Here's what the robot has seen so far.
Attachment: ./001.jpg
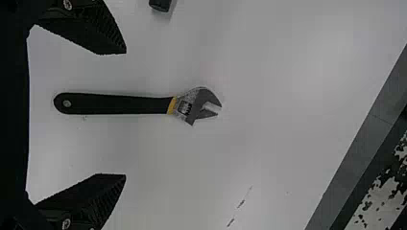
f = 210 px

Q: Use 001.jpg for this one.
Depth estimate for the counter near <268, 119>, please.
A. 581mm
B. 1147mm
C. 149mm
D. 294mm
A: D
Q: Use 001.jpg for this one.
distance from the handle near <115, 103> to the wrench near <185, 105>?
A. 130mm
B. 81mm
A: B
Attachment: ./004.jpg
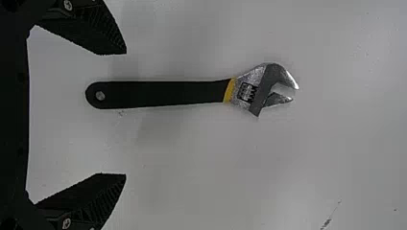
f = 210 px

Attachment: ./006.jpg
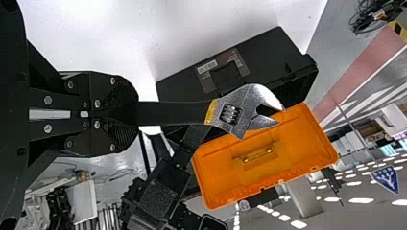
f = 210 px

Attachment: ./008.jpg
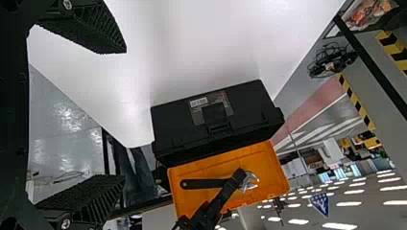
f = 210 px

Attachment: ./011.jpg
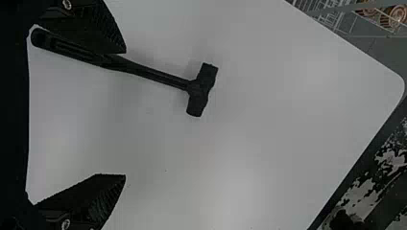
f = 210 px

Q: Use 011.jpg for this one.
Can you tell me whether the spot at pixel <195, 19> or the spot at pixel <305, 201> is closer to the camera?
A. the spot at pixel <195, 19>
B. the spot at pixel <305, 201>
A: A
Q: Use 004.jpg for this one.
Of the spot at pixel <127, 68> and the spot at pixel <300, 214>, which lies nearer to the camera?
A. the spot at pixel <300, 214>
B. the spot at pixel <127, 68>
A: B
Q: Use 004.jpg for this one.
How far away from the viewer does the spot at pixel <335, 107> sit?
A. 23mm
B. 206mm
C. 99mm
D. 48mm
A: B
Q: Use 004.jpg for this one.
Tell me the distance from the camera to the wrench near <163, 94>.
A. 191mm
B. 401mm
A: A
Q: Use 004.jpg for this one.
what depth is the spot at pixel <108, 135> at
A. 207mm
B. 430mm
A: A
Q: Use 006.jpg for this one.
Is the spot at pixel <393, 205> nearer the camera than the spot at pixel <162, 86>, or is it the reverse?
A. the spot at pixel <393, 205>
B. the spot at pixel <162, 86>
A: B
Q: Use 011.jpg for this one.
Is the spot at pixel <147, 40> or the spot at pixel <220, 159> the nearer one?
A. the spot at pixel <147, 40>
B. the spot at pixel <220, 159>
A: A
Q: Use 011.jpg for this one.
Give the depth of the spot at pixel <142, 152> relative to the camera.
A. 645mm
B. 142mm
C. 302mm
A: C
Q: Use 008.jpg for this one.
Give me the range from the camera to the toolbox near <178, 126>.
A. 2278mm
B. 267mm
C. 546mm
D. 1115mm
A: C
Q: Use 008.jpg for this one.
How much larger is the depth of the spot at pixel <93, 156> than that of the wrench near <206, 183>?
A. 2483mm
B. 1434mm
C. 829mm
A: A
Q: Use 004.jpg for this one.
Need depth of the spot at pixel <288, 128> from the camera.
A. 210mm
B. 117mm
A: A
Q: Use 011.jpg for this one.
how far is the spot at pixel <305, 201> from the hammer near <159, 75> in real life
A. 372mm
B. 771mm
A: A
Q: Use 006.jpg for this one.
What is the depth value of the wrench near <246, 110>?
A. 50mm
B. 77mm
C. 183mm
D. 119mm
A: C
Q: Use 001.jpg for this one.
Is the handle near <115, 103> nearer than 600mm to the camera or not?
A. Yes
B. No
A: A
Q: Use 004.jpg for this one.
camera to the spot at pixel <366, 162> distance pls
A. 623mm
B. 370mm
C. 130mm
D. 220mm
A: D
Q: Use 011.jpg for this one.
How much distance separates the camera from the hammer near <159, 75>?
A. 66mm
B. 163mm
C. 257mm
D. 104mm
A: C
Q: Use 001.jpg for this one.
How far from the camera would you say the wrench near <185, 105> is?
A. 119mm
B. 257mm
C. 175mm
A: B
